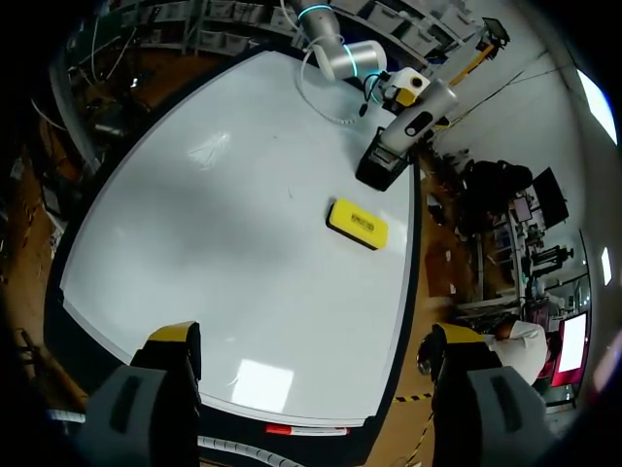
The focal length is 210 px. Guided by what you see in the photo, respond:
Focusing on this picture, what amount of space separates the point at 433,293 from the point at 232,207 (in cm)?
166.0

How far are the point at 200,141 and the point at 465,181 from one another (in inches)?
74.70

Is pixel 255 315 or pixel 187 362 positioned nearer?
pixel 187 362

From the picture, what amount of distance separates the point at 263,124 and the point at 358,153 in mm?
216

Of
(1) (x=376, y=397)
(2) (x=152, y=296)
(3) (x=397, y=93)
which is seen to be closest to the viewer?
(2) (x=152, y=296)

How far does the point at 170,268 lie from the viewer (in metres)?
0.22

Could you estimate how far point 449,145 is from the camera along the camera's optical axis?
7.072 ft

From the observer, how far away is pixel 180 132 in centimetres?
27.9

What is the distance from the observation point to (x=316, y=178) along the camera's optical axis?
0.36 meters

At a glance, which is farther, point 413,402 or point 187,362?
point 413,402

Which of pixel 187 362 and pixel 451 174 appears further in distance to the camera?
pixel 451 174

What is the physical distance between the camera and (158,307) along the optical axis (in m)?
0.20

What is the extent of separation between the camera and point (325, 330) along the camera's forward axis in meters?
0.28

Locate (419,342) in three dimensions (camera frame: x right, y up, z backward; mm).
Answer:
(807, -818, -1303)

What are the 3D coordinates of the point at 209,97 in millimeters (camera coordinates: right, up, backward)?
(-233, 306, -326)

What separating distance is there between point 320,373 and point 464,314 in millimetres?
1976

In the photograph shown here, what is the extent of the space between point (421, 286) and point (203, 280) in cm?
161.7

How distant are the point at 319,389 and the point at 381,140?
0.42m

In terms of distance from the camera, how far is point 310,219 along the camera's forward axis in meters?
0.33

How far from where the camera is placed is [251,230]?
28.5 cm

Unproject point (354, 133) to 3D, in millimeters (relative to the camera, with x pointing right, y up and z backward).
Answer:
(94, 256, -452)

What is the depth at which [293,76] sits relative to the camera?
0.46 m

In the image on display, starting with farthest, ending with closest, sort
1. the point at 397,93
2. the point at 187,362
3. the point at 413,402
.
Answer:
the point at 413,402
the point at 397,93
the point at 187,362
